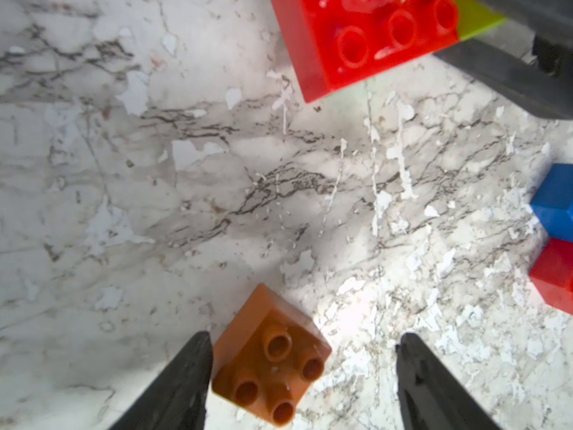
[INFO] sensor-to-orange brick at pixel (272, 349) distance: 9.5 centimeters
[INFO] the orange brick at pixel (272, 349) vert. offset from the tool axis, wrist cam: Down 0.1 centimeters
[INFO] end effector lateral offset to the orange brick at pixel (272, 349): Left 1.0 centimeters
